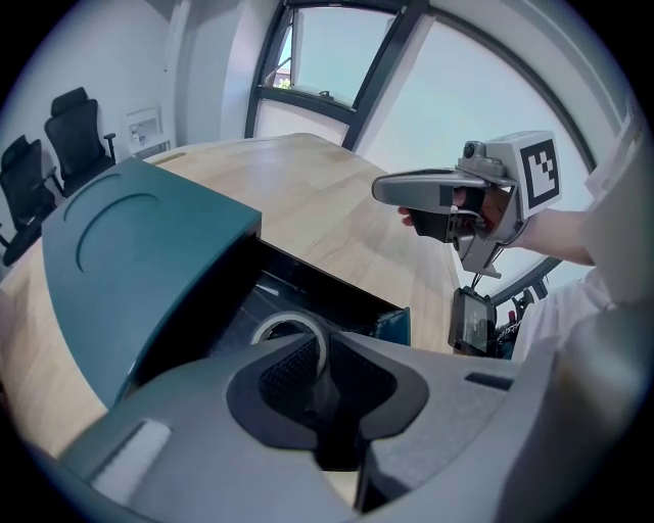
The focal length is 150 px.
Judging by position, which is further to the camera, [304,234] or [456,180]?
[304,234]

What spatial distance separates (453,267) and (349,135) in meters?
0.93

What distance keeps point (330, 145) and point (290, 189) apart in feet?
1.69

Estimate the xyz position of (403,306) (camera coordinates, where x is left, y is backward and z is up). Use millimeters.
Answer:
(-107, -197, -67)

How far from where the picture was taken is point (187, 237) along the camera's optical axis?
3.16 inches

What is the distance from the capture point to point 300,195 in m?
0.27

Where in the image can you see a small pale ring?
[286,319]

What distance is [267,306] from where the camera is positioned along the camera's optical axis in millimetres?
143

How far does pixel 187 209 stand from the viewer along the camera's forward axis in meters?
0.09

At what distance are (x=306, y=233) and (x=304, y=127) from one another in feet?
3.97

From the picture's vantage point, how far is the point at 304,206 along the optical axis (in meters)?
0.25

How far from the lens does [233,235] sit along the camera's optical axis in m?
0.09

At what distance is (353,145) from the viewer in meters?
0.83

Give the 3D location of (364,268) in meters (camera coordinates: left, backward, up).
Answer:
(-0.054, -0.215, -0.013)

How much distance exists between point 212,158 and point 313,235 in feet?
1.00

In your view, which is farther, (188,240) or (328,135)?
(328,135)

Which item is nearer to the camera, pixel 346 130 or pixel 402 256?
pixel 402 256

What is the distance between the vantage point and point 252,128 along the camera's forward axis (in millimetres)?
1053
